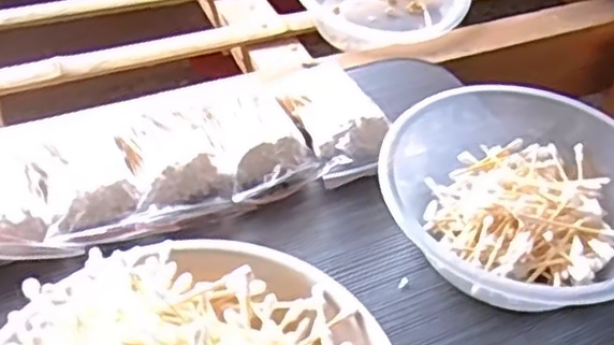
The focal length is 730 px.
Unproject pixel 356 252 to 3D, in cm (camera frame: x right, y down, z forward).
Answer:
(3.2, 5.0, 46.6)

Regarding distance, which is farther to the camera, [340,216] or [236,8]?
[236,8]

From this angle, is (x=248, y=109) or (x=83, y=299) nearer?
(x=83, y=299)

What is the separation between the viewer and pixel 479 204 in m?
0.458

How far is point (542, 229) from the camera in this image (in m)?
0.440

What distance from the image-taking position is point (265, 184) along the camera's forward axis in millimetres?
466

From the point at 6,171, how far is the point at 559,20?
0.498 m

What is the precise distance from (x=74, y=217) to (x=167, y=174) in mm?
61

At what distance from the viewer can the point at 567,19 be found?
0.680m

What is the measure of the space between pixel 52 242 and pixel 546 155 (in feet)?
1.028

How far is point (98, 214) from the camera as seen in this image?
45.4 centimetres

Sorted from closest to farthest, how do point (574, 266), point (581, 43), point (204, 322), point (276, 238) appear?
point (204, 322), point (574, 266), point (276, 238), point (581, 43)

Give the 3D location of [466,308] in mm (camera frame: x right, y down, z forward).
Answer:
(92, 78, 426)

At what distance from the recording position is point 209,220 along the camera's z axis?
1.535 ft

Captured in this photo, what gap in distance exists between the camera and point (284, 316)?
35.0cm

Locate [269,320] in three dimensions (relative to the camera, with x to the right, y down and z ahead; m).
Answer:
(-0.017, 0.068, 0.344)

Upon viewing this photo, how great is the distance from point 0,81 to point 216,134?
0.792ft

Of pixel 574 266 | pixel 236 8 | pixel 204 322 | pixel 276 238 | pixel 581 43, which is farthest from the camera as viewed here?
pixel 236 8

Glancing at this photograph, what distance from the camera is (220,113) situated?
0.506m

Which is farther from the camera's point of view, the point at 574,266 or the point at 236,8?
the point at 236,8

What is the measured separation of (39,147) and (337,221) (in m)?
0.198

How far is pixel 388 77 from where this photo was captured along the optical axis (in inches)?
23.79

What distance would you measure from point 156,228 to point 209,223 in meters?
0.035
